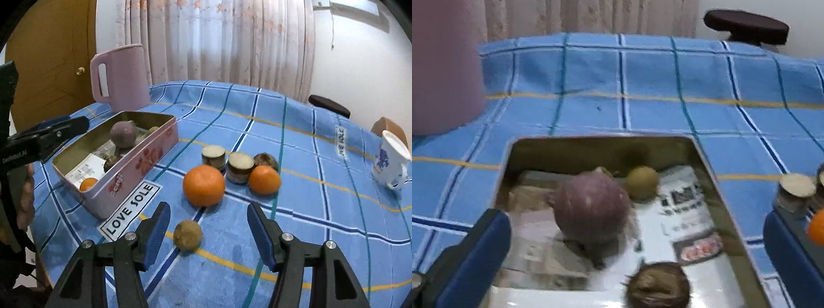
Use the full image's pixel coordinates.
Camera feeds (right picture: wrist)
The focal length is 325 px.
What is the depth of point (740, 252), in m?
0.172
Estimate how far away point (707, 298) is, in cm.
17.9
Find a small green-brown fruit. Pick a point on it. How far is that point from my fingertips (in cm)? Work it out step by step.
Where the fingertips would meet: at (635, 206), depth ≈ 13.1 cm
Small green-brown fruit: at (642, 183), depth ≈ 25.1 cm
Ahead = object depth − fingertip depth = 25.1 − 13.1 = 12.0 cm
Right of the fingertips ≈ 0.6 cm
Down from the fingertips ≈ 1.3 cm
Distance = √(ahead² + right² + down²) = √(12.0² + 0.6² + 1.3²) = 12.1 cm
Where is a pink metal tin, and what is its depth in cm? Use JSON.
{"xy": [714, 179], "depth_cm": 21.6}
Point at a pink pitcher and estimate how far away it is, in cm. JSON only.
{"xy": [414, 41], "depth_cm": 27.5}
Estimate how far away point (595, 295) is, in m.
0.178
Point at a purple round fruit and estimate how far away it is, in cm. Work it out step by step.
Position in the image: (592, 208)
Edge pixels: (557, 226), (626, 192)
Span in pixels = √((626 − 557)² + (226 − 192)²) = 77 px
Real span ≈ 4.9 cm
Distance from the camera = focal length × real span ÷ span in pixels = 325 × 4.9 ÷ 77 = 20.7 cm
